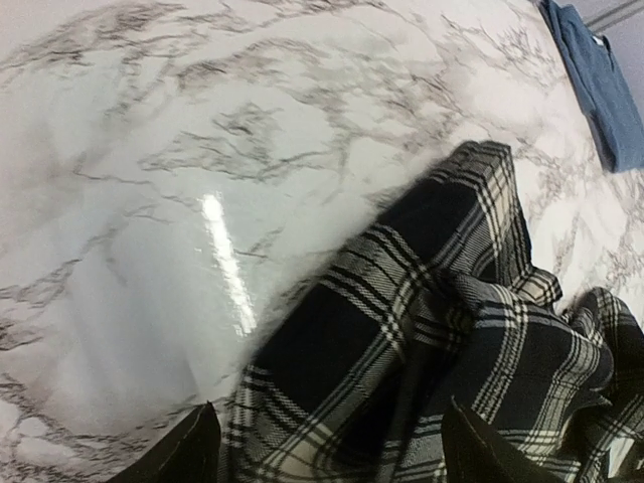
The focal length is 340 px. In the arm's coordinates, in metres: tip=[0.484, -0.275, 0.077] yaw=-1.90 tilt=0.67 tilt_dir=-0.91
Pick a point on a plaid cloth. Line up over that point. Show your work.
Plaid cloth: at (430, 311)
Spot straight below the gripper: (295, 392)
Error right in the picture ~ 0.056 m
Error up in the picture ~ 0.031 m
Picture right, in the arm's axes = (cos(yaw), sin(yaw)) = (cos(-1.90), sin(-1.90)) = (-0.323, -0.946)
Picture up, in the arm's axes = (-sin(yaw), cos(yaw)) = (0.946, -0.323)
Move = error right * picture right + error up * picture up = 0.056 * (-0.323, -0.946) + 0.031 * (0.946, -0.323) = (0.011, -0.063) m
New position = tip + move = (0.484, -0.275) + (0.011, -0.063) = (0.495, -0.338) m
Length of the move = sqrt(0.011**2 + (-0.063)**2) = 0.064 m
Lined up before the move (within 0.02 m)? 0.064 >= 0.02, so no
